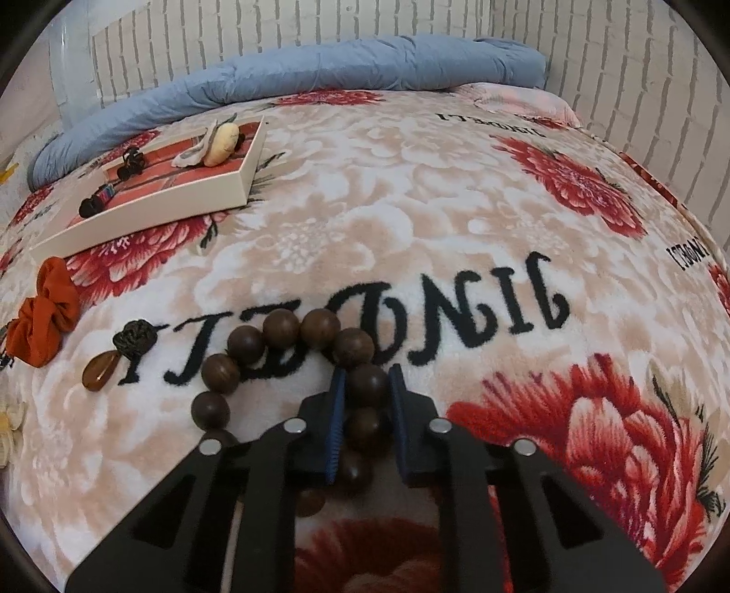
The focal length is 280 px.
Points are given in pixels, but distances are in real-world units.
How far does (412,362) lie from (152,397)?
137mm

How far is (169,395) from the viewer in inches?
4.42

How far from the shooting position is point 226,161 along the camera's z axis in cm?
29.4

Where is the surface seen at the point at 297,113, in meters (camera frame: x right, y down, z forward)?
(-0.123, -0.334, 0.415)

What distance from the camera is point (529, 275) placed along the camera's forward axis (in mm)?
168

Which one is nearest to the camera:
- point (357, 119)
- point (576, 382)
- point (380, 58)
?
point (576, 382)

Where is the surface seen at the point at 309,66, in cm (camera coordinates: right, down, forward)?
(-15.6, -64.3, 56.8)

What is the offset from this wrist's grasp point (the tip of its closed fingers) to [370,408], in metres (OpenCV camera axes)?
(0.001, 0.008, -0.020)

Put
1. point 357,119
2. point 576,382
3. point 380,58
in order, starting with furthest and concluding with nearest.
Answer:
point 380,58
point 357,119
point 576,382

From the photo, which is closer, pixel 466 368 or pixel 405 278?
pixel 466 368

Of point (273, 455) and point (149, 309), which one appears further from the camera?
point (149, 309)

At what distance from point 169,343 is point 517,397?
0.187 m

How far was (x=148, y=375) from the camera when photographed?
117mm

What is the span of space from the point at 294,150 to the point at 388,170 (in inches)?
5.24

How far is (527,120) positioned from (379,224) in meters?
0.722

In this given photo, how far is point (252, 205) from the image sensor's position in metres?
0.228

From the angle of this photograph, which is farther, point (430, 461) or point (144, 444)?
point (144, 444)

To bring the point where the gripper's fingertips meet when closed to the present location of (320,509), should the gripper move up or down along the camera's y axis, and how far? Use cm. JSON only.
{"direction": "down", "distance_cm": 4.3}

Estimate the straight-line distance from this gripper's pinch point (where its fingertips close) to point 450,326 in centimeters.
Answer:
4.9

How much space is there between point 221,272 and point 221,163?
0.695ft

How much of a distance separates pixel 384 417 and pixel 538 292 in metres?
0.128

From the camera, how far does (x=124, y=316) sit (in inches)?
5.69

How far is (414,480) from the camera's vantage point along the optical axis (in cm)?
6.4

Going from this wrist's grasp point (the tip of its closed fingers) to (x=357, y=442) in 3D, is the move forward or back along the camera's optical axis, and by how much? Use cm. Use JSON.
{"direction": "back", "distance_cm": 3.0}

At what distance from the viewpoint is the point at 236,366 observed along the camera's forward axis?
121 millimetres

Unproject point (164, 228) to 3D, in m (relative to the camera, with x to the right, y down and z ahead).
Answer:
(-0.194, -0.069, 0.215)

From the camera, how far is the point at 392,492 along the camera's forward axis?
0.290 ft
